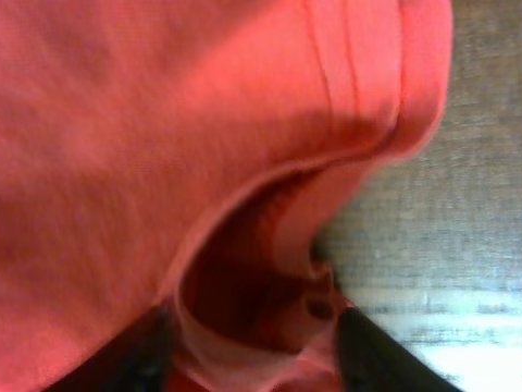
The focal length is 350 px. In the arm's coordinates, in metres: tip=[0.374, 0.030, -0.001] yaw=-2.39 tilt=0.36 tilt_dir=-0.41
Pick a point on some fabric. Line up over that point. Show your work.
Fabric: pixel (148, 136)
Spot straight below the gripper: (251, 324)
Error right in the image ≈ -0.029 m
Error up in the image ≈ 0.050 m
Image right, in the arm's axes = (cos(yaw), sin(yaw)) = (cos(-2.39), sin(-2.39)) = (-0.731, -0.683)
Image up, in the arm's axes = (-sin(yaw), cos(yaw)) = (0.683, -0.731)
Move = error right × image right + error up × image up = -0.029 × (-0.731, -0.683) + 0.050 × (0.683, -0.731) = (0.055, -0.017) m
New position = tip + move = (0.374, 0.030) + (0.055, -0.017) = (0.429, 0.013) m
Distance to move = √(0.055² + (-0.017)²) = 0.058 m
Already lined up (within 0.02 m)? 0.058 ≥ 0.02, so no
